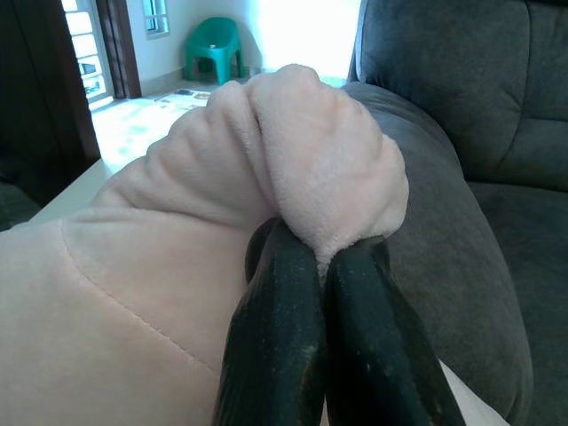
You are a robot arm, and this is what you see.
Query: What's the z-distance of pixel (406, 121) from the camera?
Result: Approx. 55.0 cm.
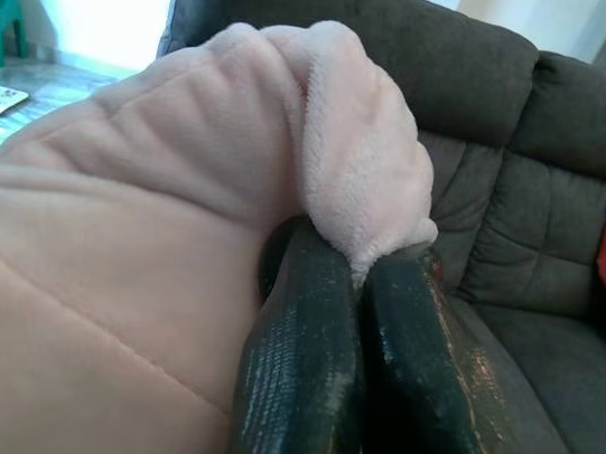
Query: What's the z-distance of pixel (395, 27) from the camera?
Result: Approx. 80.3 cm.
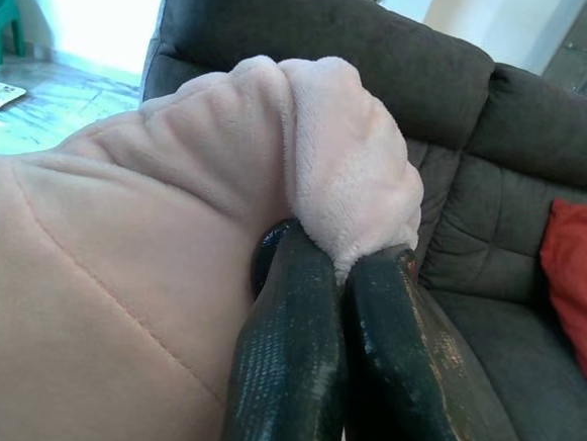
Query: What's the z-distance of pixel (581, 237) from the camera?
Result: Approx. 97.0 cm.
